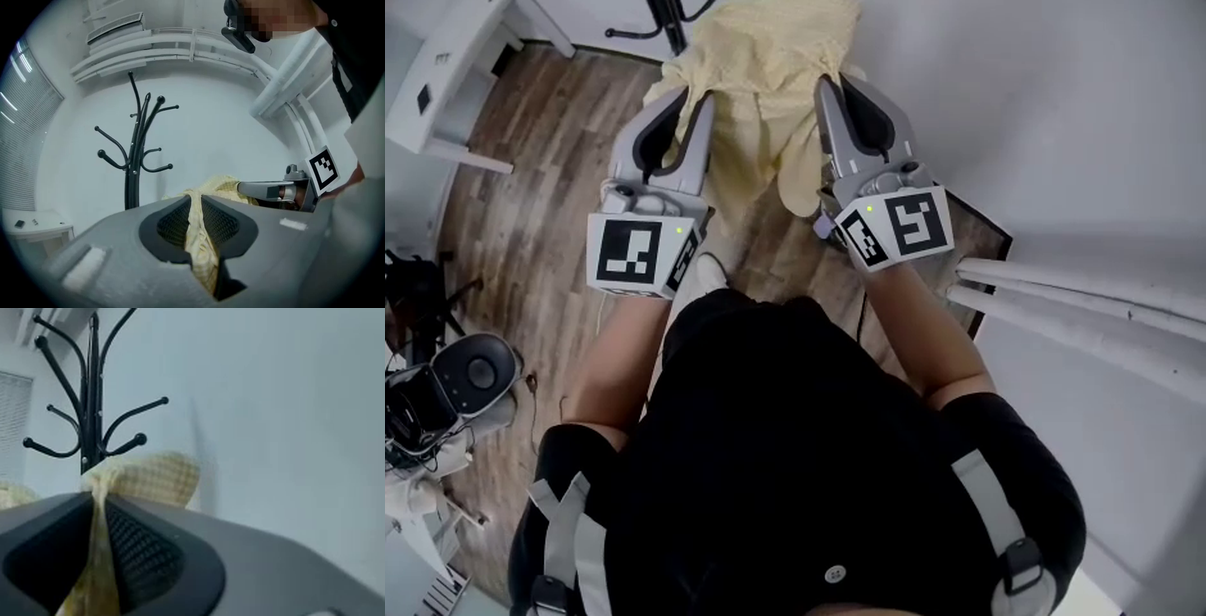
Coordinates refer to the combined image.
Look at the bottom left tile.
Which is closer to where the photo was taken from, the surface at <3, 418> or the surface at <207, 341>? -> surface at <207, 341>
How much larger is the depth of the surface at <81, 339> than that of the surface at <230, 490> (centimetres)? -> 84.9
is the surface at <233, 408> closer than 120 cm to the camera -> yes
what's the real distance the surface at <230, 490> to the surface at <207, 341>
In centimetres, please. -> 47.6
Of the surface at <263, 426> and the surface at <197, 417>, which lies nearer to the camera? -> surface at <263, 426>
